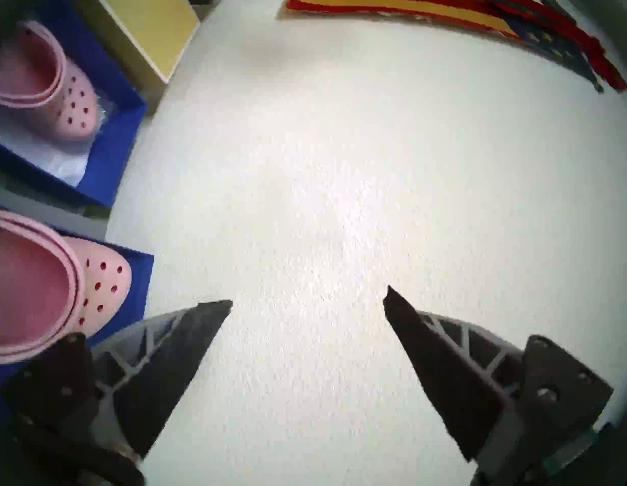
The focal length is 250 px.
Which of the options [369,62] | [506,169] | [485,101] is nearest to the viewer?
[506,169]

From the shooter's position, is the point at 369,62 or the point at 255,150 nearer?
the point at 255,150

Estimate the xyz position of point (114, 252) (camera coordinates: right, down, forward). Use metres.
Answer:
(-0.199, 0.010, 0.221)

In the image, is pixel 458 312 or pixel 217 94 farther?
pixel 217 94

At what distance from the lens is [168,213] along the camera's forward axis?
331 millimetres

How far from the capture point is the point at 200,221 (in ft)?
1.060

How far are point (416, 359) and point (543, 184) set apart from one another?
1.213 feet

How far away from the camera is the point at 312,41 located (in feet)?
1.307

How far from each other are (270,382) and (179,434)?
0.138 m

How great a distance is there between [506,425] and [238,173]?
0.357 m

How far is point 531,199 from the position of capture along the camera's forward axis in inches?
11.45

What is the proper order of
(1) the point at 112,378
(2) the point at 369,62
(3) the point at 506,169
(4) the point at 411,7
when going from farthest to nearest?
(4) the point at 411,7 → (2) the point at 369,62 → (3) the point at 506,169 → (1) the point at 112,378

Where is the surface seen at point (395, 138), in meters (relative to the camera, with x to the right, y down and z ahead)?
(0.114, -0.144, 0.331)

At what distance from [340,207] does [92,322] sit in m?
0.293

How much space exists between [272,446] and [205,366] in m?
0.119

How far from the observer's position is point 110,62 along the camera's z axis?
0.761ft

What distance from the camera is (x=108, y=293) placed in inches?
8.14

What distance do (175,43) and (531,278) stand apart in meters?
0.580

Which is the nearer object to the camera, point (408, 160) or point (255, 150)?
point (408, 160)

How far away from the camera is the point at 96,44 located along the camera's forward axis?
199mm

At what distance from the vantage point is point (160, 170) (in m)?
0.352

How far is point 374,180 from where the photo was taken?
1.041 ft

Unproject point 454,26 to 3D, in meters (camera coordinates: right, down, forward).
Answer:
(0.276, -0.420, 0.388)
